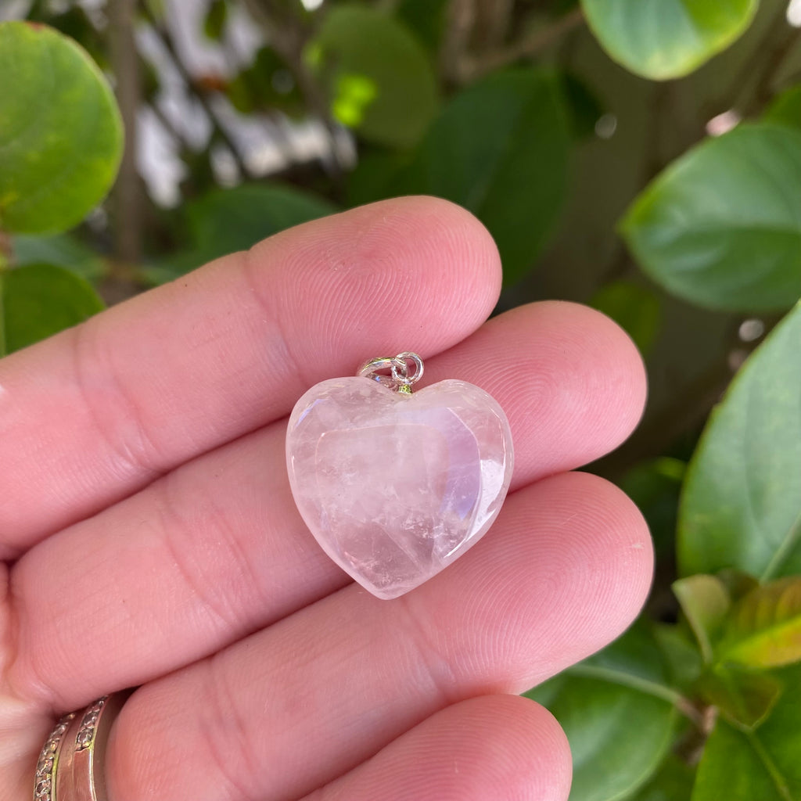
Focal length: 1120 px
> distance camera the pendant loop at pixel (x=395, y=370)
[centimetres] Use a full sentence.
The distance from the camera to the pendant loop at pixel (x=395, y=370) is 10.8 centimetres.
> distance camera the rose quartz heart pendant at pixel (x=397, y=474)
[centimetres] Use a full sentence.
The distance from the camera to the rose quartz heart pendant at pixel (x=397, y=474) is 10.3 centimetres.
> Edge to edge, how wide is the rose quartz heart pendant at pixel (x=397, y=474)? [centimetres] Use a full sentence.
Edge to edge, the rose quartz heart pendant at pixel (x=397, y=474) spans 2.2 centimetres.
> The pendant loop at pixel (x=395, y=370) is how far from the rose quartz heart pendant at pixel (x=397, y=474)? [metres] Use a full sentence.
Going straight from the rose quartz heart pendant at pixel (x=397, y=474) to the pendant loop at pixel (x=395, y=370) covers 0.011 metres.
